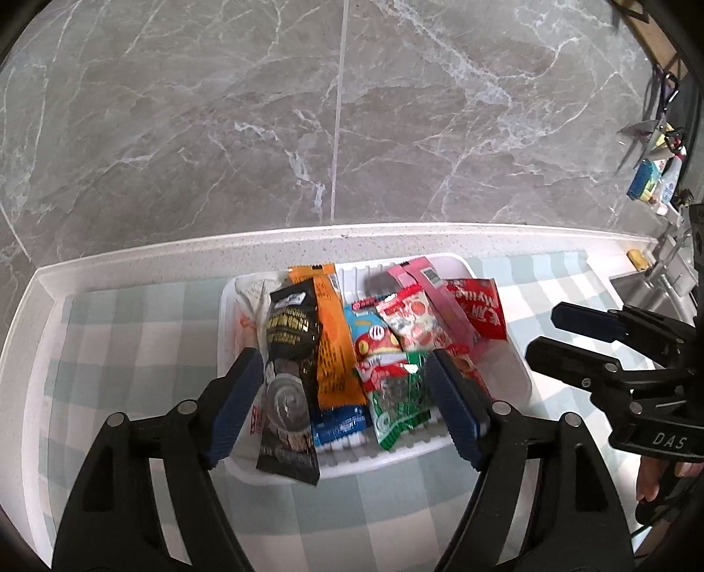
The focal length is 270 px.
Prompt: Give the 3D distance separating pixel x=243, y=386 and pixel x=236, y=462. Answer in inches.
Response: Approx. 4.7 in

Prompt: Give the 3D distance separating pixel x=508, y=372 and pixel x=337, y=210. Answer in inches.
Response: Approx. 9.5 in

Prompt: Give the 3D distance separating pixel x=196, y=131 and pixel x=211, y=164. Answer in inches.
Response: Approx. 1.4 in

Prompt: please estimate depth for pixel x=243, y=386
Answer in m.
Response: Approx. 0.091 m

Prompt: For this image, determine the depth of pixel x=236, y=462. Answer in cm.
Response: Approx. 15.7 cm

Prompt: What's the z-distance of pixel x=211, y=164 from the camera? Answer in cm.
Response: Approx. 20.6 cm

